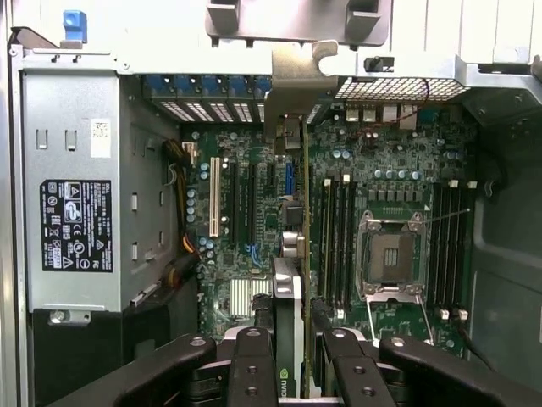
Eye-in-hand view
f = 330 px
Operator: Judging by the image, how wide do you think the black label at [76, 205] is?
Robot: Best guess: 1.9 inches.
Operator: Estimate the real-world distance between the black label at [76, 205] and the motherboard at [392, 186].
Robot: Straight line: 12.0 inches.
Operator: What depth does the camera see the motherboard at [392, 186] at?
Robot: 14.5 inches or so.
